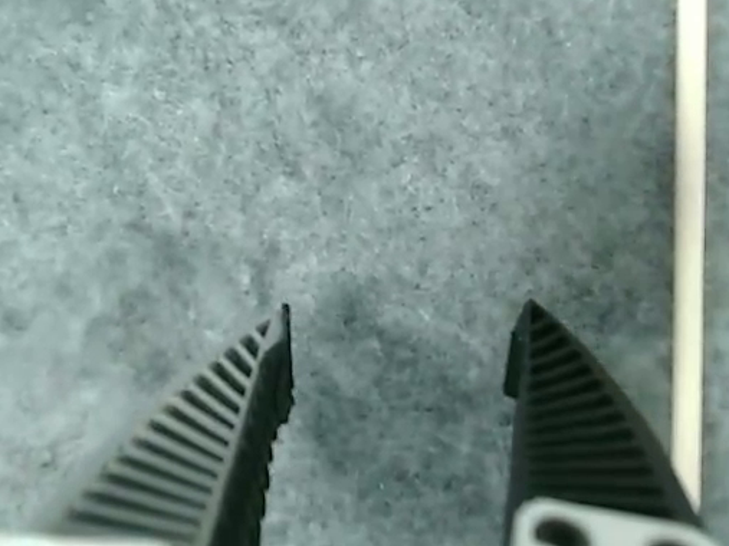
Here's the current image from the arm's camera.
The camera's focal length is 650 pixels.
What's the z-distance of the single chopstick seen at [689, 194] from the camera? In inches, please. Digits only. 5.6
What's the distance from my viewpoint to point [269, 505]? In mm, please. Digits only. 135
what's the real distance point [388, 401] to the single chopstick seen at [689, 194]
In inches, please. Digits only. 3.1
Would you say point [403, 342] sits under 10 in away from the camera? yes
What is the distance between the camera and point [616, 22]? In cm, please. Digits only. 14.0
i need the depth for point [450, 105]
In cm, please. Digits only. 13.7
